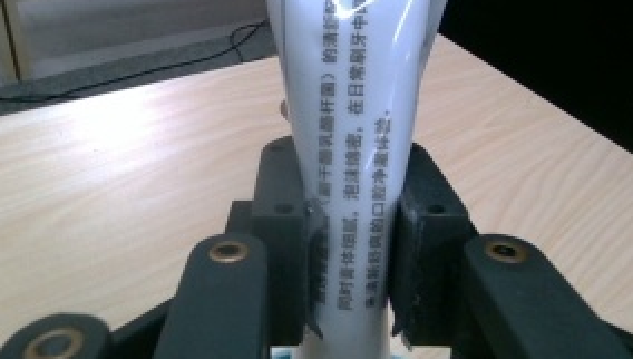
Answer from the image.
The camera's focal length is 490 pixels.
Prompt: I want to know how far the tube at (353,154) is from the camera. Measure in inches.
Response: Roughly 3.2 in.

Prompt: I want to know how far the spot at pixel (103,90) is from the camera. Measure in inches.
Response: Roughly 55.5 in.

Prompt: I want to know how far the spot at pixel (444,108) is from the camera. Measure in inches.
Response: Roughly 17.5 in.

Prompt: I want to know how far the spot at pixel (598,333) is from the camera. Measure in inches.
Response: Roughly 2.3 in.

Prompt: I want to know how far the spot at pixel (337,206) is from the camera. Measure in inches.
Response: Roughly 3.3 in.

Prompt: I want to know how far the spot at pixel (145,56) is from the camera. Measure in inches.
Response: Roughly 63.3 in.

